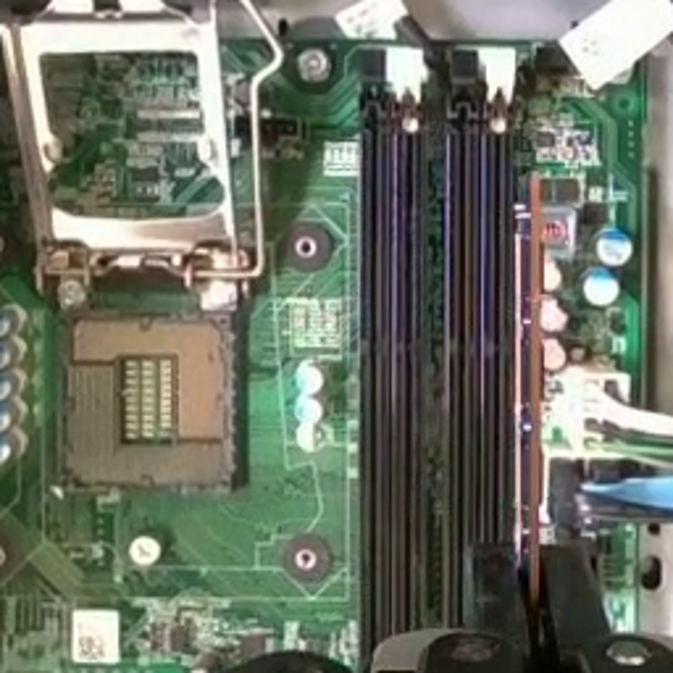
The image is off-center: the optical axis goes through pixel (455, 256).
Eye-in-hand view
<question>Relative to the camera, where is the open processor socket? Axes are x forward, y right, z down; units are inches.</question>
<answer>(9.8, -2.9, 1.3)</answer>
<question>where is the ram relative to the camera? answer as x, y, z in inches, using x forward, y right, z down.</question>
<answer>(9.4, 0.7, 1.1)</answer>
